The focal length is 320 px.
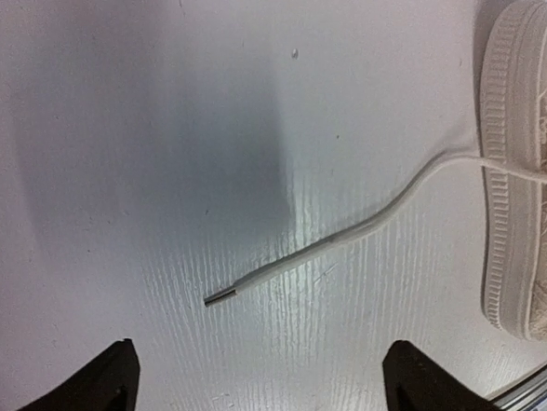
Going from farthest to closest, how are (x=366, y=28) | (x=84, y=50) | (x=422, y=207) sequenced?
(x=422, y=207) → (x=366, y=28) → (x=84, y=50)

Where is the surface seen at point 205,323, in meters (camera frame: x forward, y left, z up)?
(0.167, 0.038, -0.067)

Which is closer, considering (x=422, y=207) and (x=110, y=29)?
(x=110, y=29)

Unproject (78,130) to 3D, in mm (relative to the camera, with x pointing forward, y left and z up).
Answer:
(133, 96, 36)

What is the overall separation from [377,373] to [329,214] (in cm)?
13.1

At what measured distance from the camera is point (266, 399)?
18.9cm

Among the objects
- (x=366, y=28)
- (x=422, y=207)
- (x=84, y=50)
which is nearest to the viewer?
(x=84, y=50)

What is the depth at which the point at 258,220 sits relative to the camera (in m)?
0.159

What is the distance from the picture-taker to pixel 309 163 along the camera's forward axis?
0.515ft

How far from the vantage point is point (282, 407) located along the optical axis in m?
0.194

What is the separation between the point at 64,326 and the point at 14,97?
134 mm

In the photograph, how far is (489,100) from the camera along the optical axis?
0.157 meters

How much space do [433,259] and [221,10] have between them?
0.624ft

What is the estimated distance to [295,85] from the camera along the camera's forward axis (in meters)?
0.147

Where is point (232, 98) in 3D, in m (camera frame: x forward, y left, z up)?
(0.143, 0.019, 0.051)

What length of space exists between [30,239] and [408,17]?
0.810 feet

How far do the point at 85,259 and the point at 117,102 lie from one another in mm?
84

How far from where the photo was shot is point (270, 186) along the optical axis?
15.6cm

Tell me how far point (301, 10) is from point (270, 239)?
0.118m

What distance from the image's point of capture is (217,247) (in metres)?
0.158

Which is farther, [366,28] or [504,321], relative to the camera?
[504,321]

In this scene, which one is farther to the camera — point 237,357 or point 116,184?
point 237,357

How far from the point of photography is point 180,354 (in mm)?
170
